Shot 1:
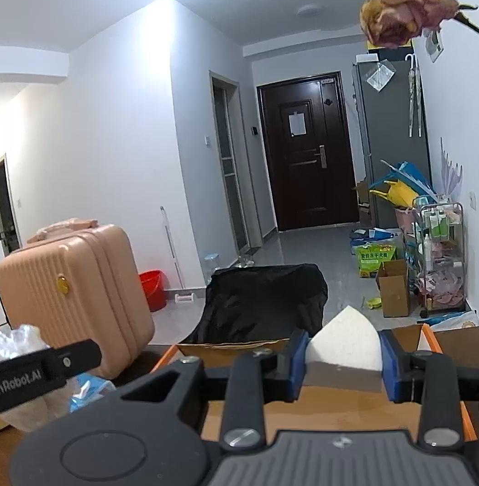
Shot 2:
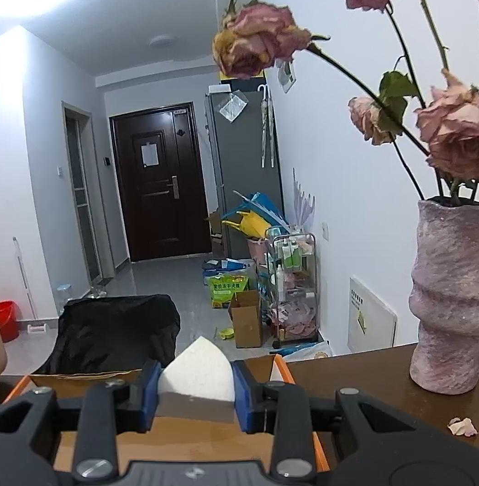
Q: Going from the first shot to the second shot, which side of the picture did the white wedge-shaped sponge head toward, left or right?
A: left
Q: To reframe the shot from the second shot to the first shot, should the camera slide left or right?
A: left
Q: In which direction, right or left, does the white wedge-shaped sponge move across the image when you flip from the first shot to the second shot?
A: left
